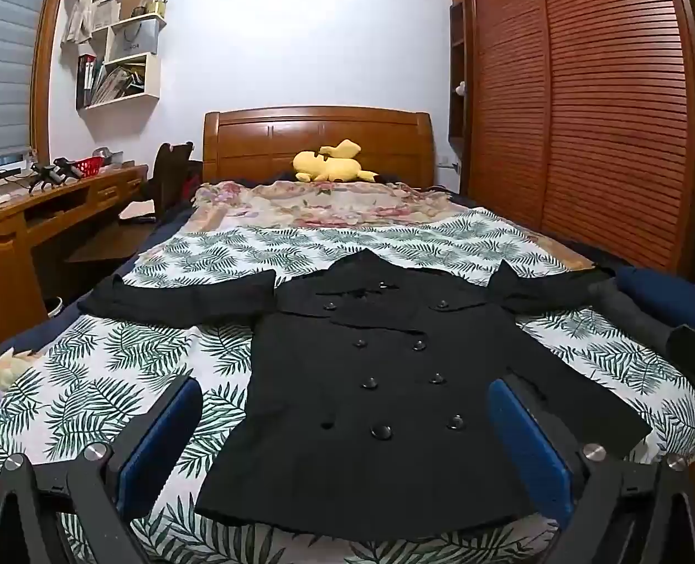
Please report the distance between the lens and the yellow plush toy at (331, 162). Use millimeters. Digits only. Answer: 1835
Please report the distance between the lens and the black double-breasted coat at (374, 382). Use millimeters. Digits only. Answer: 421
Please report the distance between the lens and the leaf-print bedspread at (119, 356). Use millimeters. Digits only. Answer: 456
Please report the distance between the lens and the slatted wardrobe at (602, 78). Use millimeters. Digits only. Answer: 756
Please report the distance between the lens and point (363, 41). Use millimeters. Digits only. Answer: 1790
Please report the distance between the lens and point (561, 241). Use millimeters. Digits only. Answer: 1006
